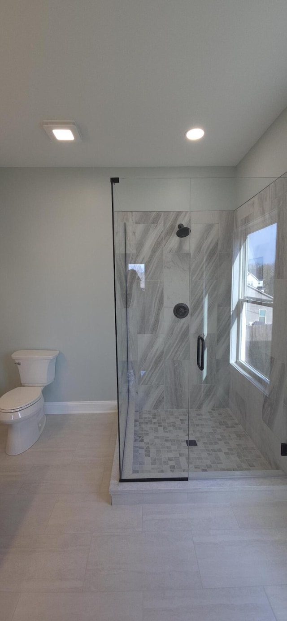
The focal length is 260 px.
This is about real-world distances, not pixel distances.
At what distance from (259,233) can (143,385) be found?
1766 mm

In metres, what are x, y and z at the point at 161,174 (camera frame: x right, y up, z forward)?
(0.18, 1.36, 2.62)

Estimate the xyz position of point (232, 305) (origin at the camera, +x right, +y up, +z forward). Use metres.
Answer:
(0.82, 0.05, 2.40)

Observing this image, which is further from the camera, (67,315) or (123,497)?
(67,315)

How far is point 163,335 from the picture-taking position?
2.65 metres

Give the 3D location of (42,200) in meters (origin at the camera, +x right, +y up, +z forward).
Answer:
(-1.02, 1.12, 2.65)

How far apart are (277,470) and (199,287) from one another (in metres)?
1.54

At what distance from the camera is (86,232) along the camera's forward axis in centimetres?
270

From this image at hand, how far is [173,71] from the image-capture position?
143 cm

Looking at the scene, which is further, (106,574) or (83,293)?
(83,293)

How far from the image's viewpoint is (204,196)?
8.09 feet

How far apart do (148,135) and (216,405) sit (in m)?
2.40

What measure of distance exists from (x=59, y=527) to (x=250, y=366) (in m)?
1.78

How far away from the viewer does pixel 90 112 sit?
1738 millimetres

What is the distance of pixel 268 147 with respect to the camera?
2004 millimetres

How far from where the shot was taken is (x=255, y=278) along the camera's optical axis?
6.93ft

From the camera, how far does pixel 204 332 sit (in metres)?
2.46

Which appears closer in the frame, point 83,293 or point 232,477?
point 232,477

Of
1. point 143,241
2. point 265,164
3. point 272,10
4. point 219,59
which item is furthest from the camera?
point 143,241

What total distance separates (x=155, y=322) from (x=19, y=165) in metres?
2.06

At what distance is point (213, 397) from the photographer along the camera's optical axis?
249 cm

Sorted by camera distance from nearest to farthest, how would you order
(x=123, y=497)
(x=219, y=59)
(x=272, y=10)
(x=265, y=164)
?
(x=272, y=10)
(x=219, y=59)
(x=123, y=497)
(x=265, y=164)

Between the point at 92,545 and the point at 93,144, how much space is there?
2772mm
